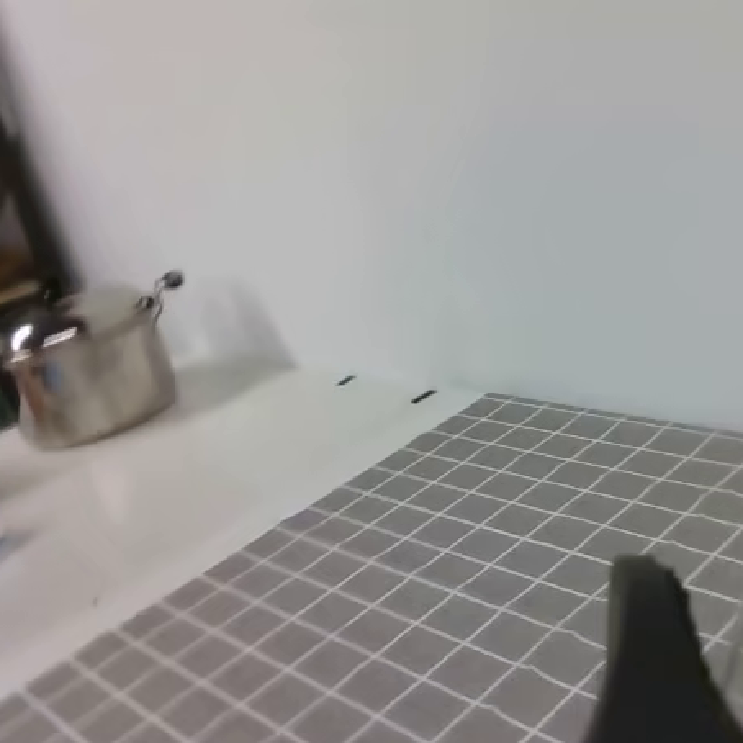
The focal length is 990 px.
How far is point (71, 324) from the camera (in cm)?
119.0
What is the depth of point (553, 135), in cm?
85.1
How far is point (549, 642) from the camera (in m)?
0.632
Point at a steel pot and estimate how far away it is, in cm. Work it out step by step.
Position in the image: (84, 369)
Endpoints: (79, 295), (122, 429)
Apparent span = √((122 − 79)² + (429 − 295)²) = 141 px
Real span ≈ 17.8 cm
Distance from the camera = focal length × real span / apparent span = 990 × 17.8 / 141 = 125.0 cm
